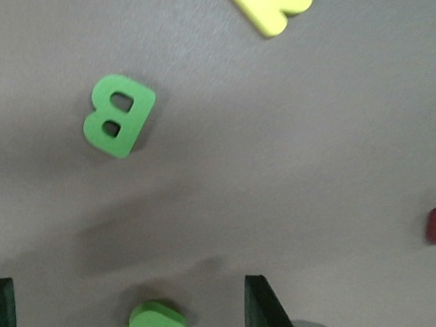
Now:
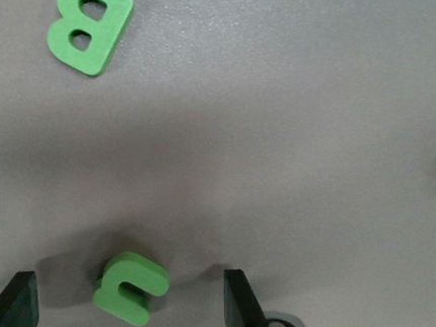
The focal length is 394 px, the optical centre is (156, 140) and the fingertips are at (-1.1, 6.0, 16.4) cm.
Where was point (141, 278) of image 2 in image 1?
[163, 325]
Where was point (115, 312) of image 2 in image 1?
out of view
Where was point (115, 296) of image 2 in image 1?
out of view
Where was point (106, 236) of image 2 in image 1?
[132, 288]
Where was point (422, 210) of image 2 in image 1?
[403, 263]
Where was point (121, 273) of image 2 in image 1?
[145, 321]
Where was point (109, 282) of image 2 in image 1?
out of view
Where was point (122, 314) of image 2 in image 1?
out of view
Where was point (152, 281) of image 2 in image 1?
out of view
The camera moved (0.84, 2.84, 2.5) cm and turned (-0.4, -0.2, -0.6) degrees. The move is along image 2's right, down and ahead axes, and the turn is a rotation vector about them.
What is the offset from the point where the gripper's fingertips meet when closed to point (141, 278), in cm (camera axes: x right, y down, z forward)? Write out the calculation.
In image 1: (163, 325)
Lens distortion: small
Corrected for the turn = (163, 325) rotated by (0.4, 0.2, 0.6) degrees = (162, 322)
Disparity in y = 322 - 278 = 44 px
Pixels from centre = 322 - 140 = 182 px
Depth = (focal length * move down - pixels from centre * move ahead) / disparity = (394 * 2.84 - 182 * 2.5) / 44 = (1118.96 - 455) / 44 = 663.96 / 44 = 15.1 cm
Right of the camera = (x - centre x) * depth / focal length = (141 - 156) * 15.1 / 394 = -0.6 cm
Down from the camera = (y - centre y) * depth / focal length = (278 - 140) * 15.1 / 394 = 5.3 cm
From the fingertips = (right, down, depth) - fingertips = (-0.6, 5.3, 15.1) - (-1.1, 6.0, 16.4) = (0.5, -0.7, -1.3) cm
Between the fingers? yes
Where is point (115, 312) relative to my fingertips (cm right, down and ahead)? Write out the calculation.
In image 1: out of view, so can't triangulate
Depth: about 14.9 cm
Right of the camera = (x - centre x) * depth / focal length = (115 - 156) * 14.9 / 394 = -1.6 cm
Down from the camera = (y - centre y) * depth / focal length = (312 - 140) * 14.9 / 394 = 6.5 cm
From the fingertips = (right, down, depth) - fingertips = (-1.6, 6.5, 14.9) - (-1.1, 6.0, 16.4) = (-0.5, 0.5, -1.5) cm
Between the fingers? yes
